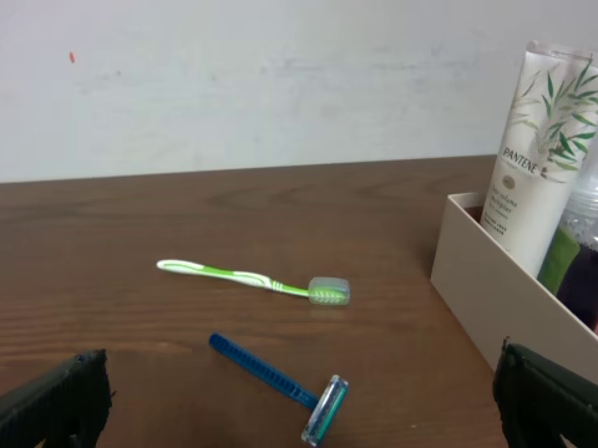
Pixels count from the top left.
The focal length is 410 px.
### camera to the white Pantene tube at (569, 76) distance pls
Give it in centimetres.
approximately 23.4 cm

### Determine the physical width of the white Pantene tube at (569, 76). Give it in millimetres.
approximately 52 mm

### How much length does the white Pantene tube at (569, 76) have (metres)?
approximately 0.126 m

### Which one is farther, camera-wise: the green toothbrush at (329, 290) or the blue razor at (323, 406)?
the green toothbrush

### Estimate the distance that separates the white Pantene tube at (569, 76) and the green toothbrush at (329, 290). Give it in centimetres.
approximately 22.9 cm

